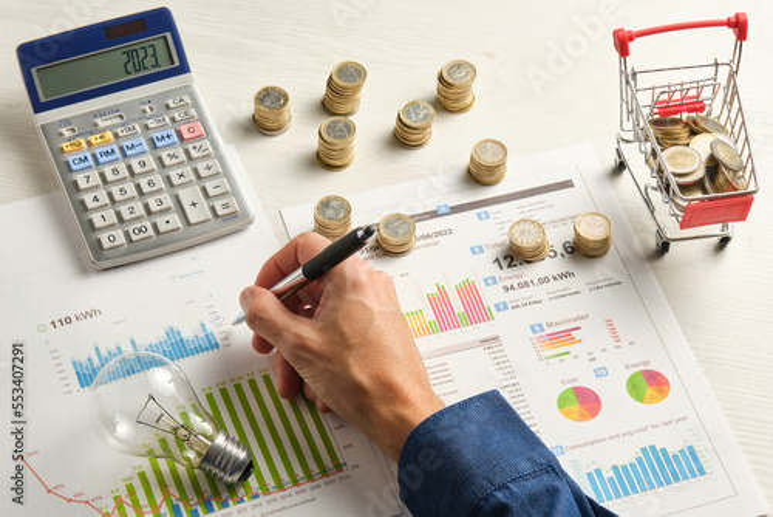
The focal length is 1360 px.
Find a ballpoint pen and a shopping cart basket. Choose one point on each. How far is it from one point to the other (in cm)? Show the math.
Ballpoint pen: at (320, 263), depth ≈ 74.3 cm
Shopping cart basket: at (687, 106), depth ≈ 84.7 cm
Offset in the image plane ≈ 24.3 cm
Depth offset = 84.7 - 74.3 = 10.4 cm
Total distance = sqrt(offset in the image plane^2 + depth offset^2) = sqrt(24.3^2 + 10.4^2) = 26.4 cm
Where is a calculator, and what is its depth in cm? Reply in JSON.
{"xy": [132, 138], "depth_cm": 82.1}
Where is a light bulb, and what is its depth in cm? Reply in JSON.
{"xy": [163, 418], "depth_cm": 72.7}
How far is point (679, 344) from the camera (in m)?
0.79
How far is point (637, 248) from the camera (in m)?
0.83
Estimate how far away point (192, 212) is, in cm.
80.9
